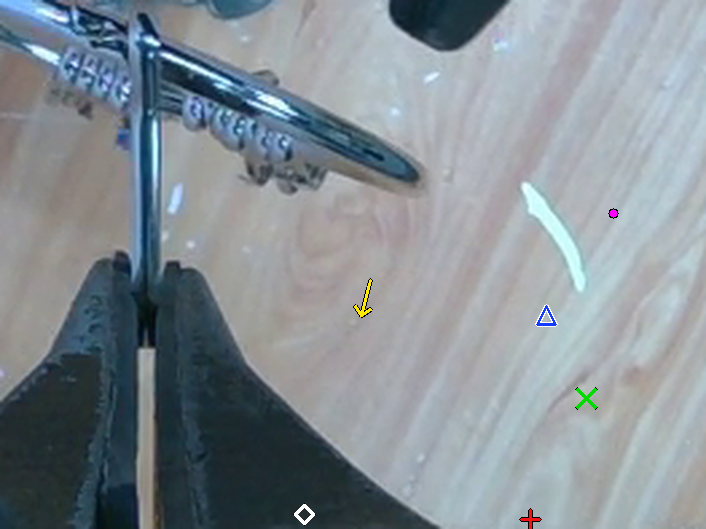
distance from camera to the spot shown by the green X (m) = 0.345
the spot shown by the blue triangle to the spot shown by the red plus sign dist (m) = 0.058
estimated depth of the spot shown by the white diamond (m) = 0.079
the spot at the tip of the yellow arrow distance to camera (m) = 0.334
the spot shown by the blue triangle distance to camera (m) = 0.341
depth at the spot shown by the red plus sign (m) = 0.346
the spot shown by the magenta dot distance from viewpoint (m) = 0.340
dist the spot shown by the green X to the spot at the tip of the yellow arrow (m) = 0.067
